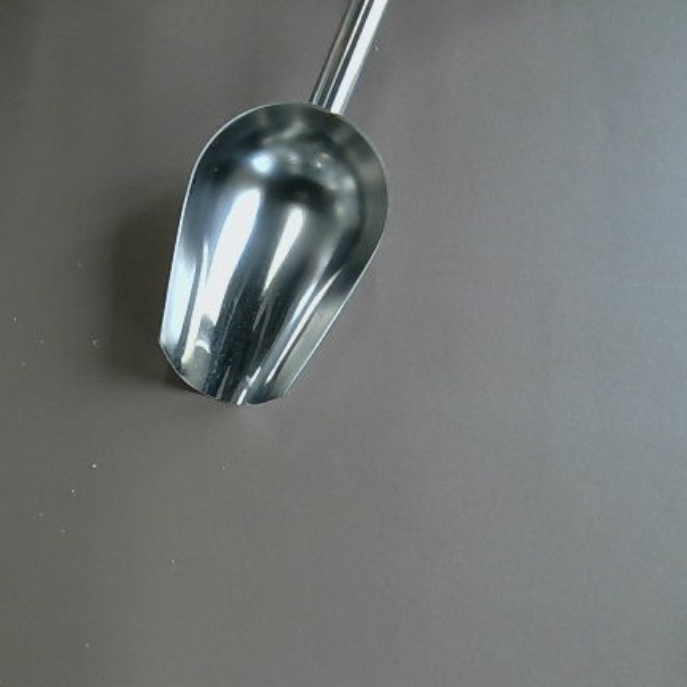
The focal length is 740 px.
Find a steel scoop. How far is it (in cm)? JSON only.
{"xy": [287, 194], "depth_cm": 37.5}
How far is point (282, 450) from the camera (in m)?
0.376
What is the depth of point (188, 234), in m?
0.360
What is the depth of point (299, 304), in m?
0.362
